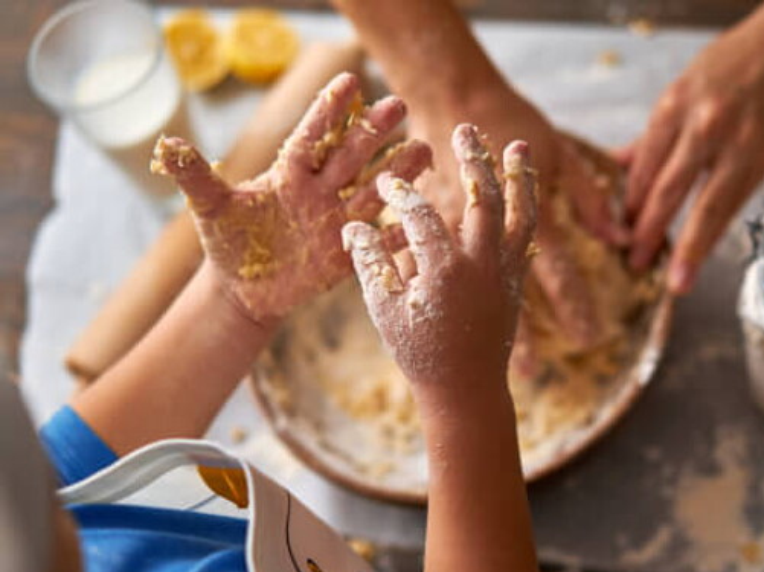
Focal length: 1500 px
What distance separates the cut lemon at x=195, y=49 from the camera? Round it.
About 108 centimeters
